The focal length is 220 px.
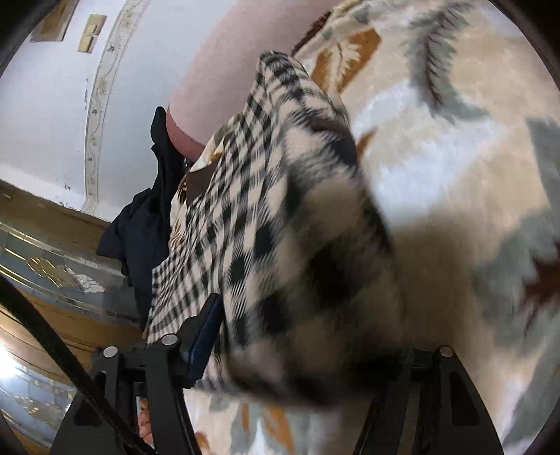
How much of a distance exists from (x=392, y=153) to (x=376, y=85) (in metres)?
0.091

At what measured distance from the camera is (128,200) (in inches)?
42.67

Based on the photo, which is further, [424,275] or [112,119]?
[112,119]

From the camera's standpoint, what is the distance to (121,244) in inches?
24.10

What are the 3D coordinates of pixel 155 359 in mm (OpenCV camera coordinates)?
(-48, 47, 65)

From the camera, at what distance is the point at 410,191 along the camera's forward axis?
0.111 metres

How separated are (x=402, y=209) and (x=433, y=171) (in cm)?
3.3

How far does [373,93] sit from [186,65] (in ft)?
2.355

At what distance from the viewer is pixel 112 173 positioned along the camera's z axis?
876mm

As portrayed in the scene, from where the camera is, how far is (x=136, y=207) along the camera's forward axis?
0.592m

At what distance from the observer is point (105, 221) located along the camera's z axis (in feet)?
3.403

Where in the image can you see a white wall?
(52, 116)

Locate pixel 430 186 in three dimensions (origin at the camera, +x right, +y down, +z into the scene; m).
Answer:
(0.090, -0.031, 0.100)

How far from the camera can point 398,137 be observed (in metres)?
0.125

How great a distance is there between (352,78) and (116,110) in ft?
3.078

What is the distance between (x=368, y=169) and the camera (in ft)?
0.462

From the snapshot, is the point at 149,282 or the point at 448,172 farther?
the point at 149,282

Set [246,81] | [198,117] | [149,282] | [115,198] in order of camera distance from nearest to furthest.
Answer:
[246,81], [198,117], [149,282], [115,198]
